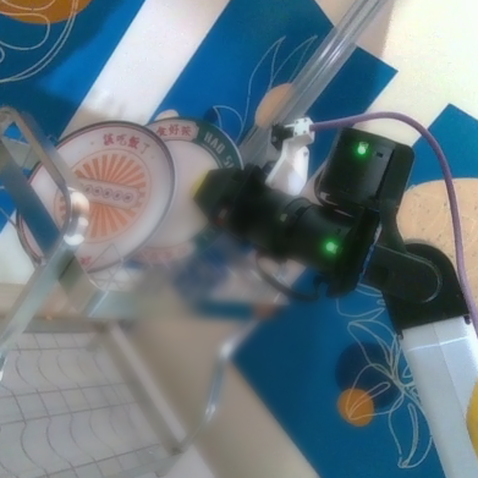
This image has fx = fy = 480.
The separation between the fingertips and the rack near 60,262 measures 13.6 inches.
